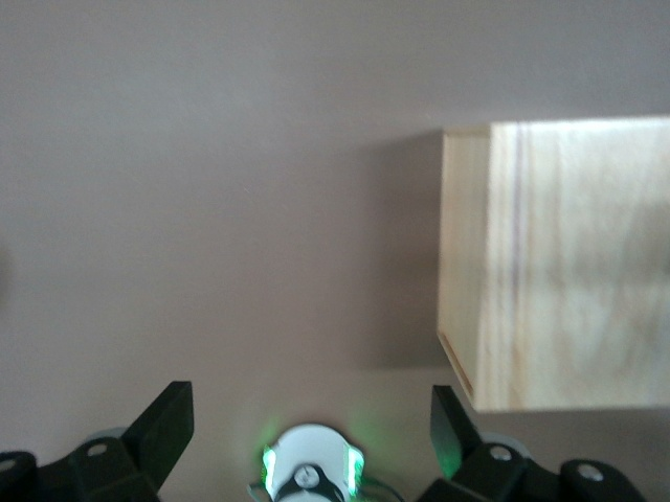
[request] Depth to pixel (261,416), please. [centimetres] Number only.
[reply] 75.9
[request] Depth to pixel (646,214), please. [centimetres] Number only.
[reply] 43.4
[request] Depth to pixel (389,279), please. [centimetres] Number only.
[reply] 68.2
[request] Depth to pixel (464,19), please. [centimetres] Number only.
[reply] 57.5
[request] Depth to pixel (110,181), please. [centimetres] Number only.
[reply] 64.3
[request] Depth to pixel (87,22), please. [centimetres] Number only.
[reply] 58.1
